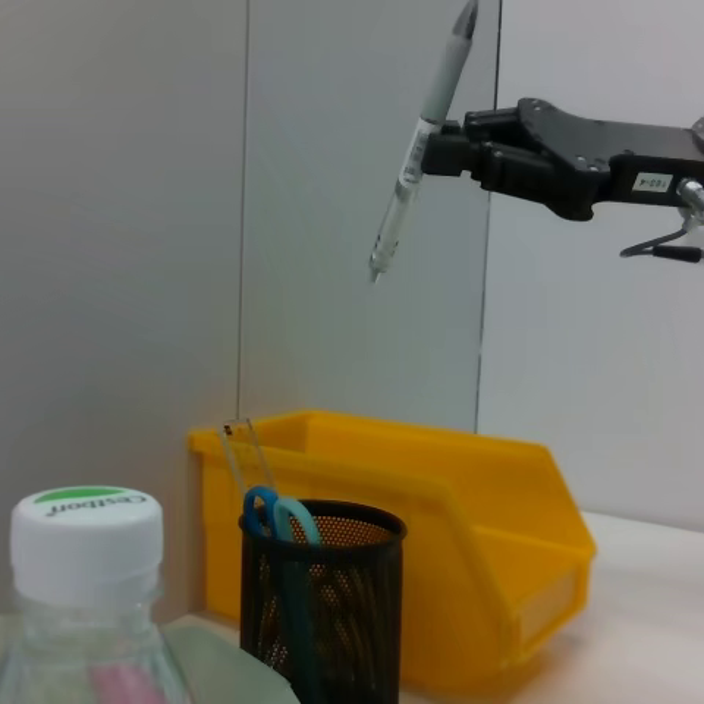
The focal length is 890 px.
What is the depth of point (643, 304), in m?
0.85
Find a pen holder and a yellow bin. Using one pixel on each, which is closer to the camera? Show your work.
Pen holder: pixel (321, 605), depth ~ 41.4 cm
Yellow bin: pixel (500, 549), depth ~ 58.1 cm
Comparison: 41.4 < 58.1
Closer to the camera: pen holder
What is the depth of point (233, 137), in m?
0.58
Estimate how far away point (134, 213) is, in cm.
51.8
